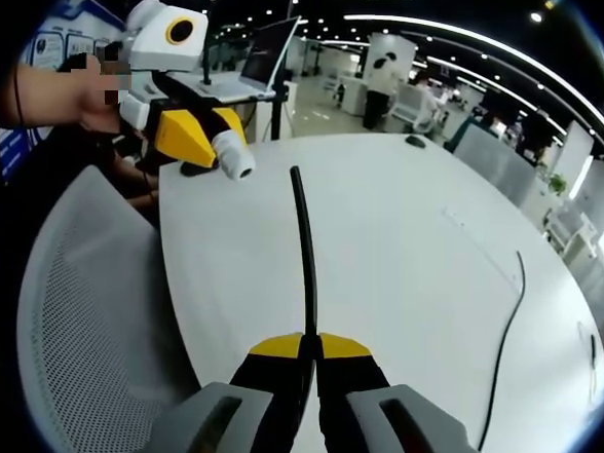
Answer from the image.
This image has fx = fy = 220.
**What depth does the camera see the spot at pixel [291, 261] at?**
That's 30.9 centimeters.

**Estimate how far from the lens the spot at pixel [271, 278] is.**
It's roughly 28.5 centimeters from the lens.

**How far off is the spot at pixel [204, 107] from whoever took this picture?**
It's roughly 13.8 centimeters from the lens.

